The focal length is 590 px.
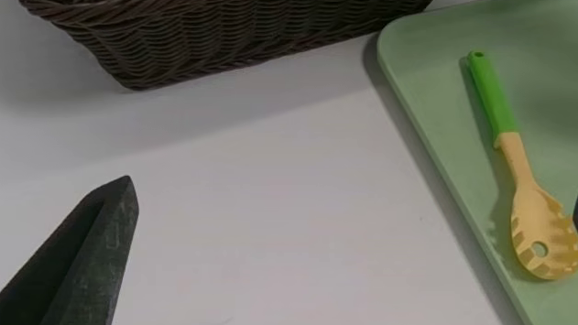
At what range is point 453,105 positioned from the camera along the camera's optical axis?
1.278ft

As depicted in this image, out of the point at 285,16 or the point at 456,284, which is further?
the point at 285,16

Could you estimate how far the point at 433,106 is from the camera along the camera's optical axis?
0.39 m

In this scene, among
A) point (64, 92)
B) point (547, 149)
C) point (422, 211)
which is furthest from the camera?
point (64, 92)

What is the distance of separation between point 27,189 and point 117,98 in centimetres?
8.4

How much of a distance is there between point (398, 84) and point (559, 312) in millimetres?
171

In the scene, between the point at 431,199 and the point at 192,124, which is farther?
the point at 192,124

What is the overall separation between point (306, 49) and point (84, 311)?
13.78 inches

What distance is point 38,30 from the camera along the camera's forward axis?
43.8 centimetres

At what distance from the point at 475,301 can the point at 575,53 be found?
0.700 feet

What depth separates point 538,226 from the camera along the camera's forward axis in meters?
0.32

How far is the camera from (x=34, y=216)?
0.34m

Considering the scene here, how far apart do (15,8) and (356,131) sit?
0.27 meters

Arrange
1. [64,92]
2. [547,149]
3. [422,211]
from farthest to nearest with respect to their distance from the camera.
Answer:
[64,92], [547,149], [422,211]

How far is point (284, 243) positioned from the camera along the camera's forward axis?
1.091ft

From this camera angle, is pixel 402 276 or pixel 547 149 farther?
pixel 547 149

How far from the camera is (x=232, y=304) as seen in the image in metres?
0.31

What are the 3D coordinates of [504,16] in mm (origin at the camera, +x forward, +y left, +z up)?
(441, -159, 107)

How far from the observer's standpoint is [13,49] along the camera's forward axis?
42.6 centimetres

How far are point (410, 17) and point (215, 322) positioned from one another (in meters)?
0.25

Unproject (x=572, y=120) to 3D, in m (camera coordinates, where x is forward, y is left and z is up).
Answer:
(0.383, -0.186, 0.027)

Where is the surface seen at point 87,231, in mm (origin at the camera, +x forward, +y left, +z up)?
(103, 35, -12)

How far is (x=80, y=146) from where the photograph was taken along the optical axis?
1.229 feet
